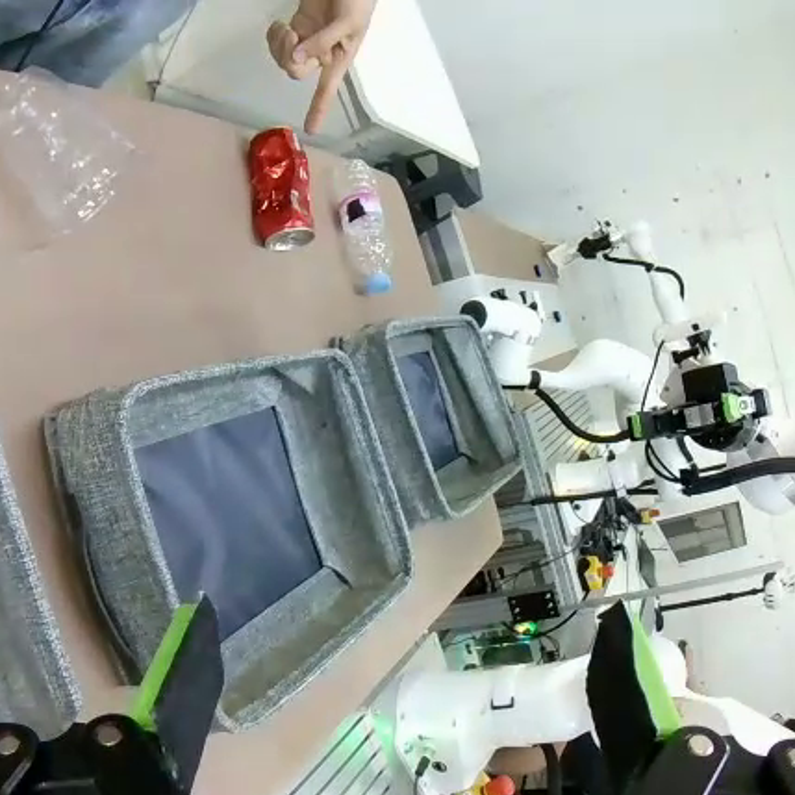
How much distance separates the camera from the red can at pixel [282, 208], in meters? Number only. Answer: 0.629
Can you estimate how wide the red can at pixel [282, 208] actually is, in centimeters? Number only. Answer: 5.8
